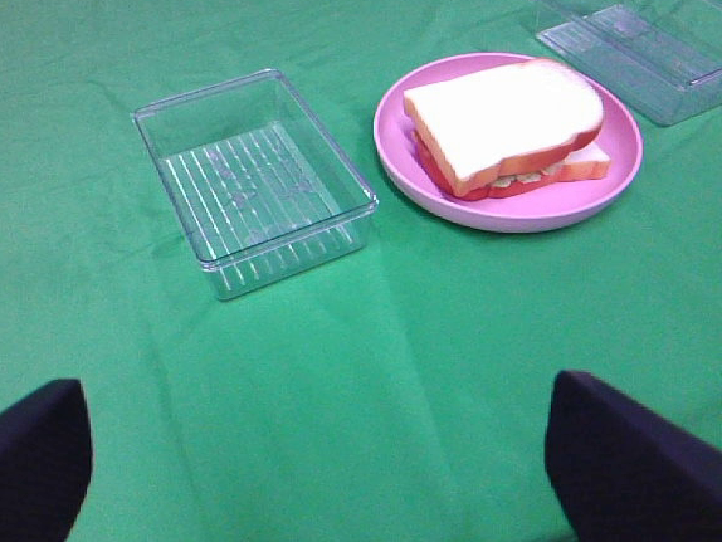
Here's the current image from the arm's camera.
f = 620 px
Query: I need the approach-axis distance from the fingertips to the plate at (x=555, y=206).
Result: around 35.6 cm
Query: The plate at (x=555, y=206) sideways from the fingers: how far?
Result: right by 18.8 cm
